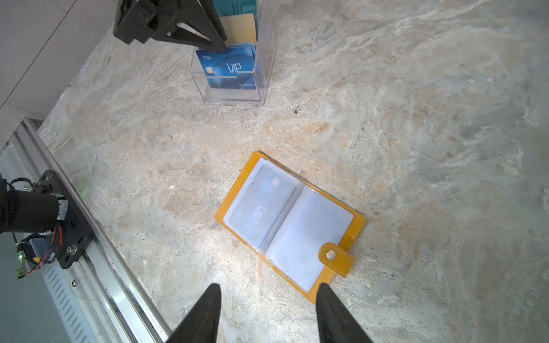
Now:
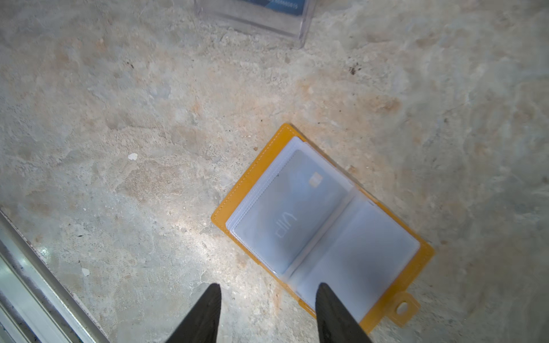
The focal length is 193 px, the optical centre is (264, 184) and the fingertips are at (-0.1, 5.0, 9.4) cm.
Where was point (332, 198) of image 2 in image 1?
[287, 192]
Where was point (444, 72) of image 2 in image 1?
[356, 98]
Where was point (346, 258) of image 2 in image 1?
[300, 231]
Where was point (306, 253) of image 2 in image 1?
[274, 231]
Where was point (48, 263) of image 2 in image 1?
[126, 259]
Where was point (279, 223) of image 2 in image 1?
[254, 213]
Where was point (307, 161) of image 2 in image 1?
[269, 171]
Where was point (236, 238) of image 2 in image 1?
[230, 228]
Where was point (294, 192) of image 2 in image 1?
[262, 192]
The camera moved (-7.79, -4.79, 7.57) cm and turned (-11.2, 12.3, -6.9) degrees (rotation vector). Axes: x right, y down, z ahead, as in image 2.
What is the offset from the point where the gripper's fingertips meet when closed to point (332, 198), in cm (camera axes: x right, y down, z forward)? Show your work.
Same point in image 1: (287, 192)
Lens distortion: small
With the camera's turn undone = (287, 192) rotated by (11.2, -12.3, 6.9) degrees = (247, 154)
Disparity in x = 247 - 332 = -85 px
Pixels from centre = 247 - 264 = -17 px
Depth = (focal length × move right - pixels from centre × move ahead) / disparity = (193 × (-7.79) - (-17) × 7.57) / (-85) = (-1503.47 - (-128.69)) / (-85) = -1374.78 / (-85) = 16.2 cm
Right of the camera = (x - centre x) × depth / focal length = (332 - 264) × 16.2 / 193 = 5.7 cm
Down from the camera = (y - centre y) × depth / focal length = (198 - 184) × 16.2 / 193 = 1.2 cm
From the fingertips = (right, down, depth) - fingertips = (5.7, 1.2, 16.2) - (-0.1, 5.0, 9.4) = (5.8, -3.8, 6.8) cm
Would closing now pinch that exact spot? no
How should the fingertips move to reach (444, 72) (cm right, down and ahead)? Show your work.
Same point in image 1: (356, 98)
Lens distortion: small
With the camera's turn undone = (356, 98) rotated by (11.2, -12.3, 6.9) degrees = (328, 68)
Disparity in x = 328 - 444 = -116 px
Pixels from centre = 328 - 264 = 64 px
Depth = (focal length × move right - pixels from centre × move ahead) / disparity = (193 × (-7.79) - 64 × 7.57) / (-116) = (-1503.47 - 484.48) / (-116) = -1987.95 / (-116) = 17.1 cm
Right of the camera ≈ 15.9 cm
Down from the camera ≈ -9.4 cm
From the fingertips = (right, down, depth) - fingertips = (15.9, -9.4, 17.1) - (-0.1, 5.0, 9.4) = (16.0, -14.4, 7.7) cm
Would closing now pinch that exact spot? no
